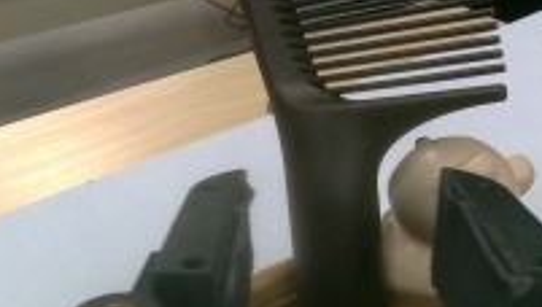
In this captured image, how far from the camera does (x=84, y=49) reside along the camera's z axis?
189.2 centimetres

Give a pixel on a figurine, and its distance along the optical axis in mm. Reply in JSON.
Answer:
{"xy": [430, 184], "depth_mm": 96}

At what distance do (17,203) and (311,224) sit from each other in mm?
225

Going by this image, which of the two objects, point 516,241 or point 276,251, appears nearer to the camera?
point 516,241

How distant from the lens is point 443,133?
1.032 feet

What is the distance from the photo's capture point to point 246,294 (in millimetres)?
92

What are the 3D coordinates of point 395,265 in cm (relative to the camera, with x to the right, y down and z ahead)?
(2.1, 1.9, 10.0)

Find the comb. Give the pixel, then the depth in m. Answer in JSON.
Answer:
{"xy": [349, 195], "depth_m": 0.094}

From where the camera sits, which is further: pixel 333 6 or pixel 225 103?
pixel 225 103

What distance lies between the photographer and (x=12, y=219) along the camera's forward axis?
24.0cm

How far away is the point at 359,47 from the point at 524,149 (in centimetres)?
24.1

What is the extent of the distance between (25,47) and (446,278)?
1.970 metres

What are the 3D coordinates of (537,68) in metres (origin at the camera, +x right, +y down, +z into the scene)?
(0.179, -0.057, 0.390)

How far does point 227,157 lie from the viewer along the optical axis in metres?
0.283

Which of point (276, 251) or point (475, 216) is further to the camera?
point (276, 251)

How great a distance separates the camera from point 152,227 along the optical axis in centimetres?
24.0

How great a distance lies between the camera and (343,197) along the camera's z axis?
0.094 metres

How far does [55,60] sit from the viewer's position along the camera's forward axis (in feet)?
5.973

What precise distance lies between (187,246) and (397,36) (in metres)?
0.048
